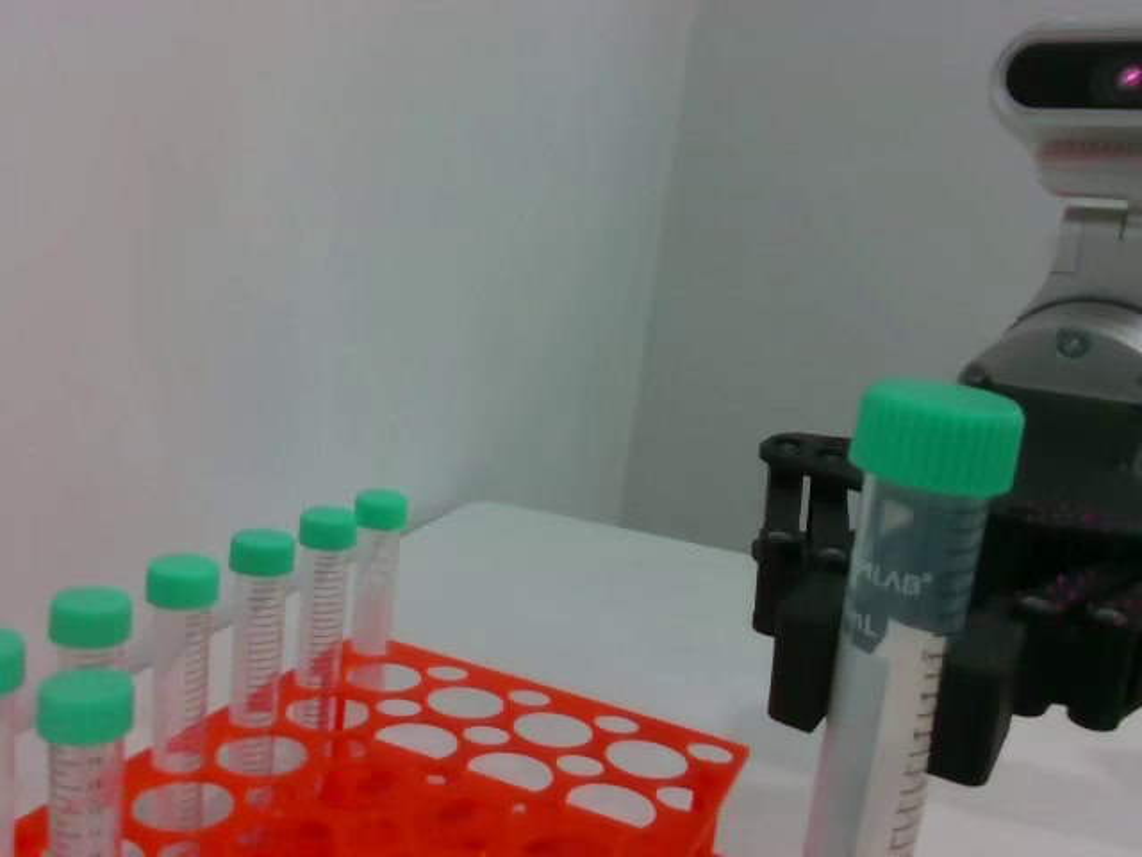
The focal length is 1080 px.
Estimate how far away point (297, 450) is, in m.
0.581
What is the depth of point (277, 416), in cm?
56.0
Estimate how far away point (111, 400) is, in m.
0.455
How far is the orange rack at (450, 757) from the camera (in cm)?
35.9
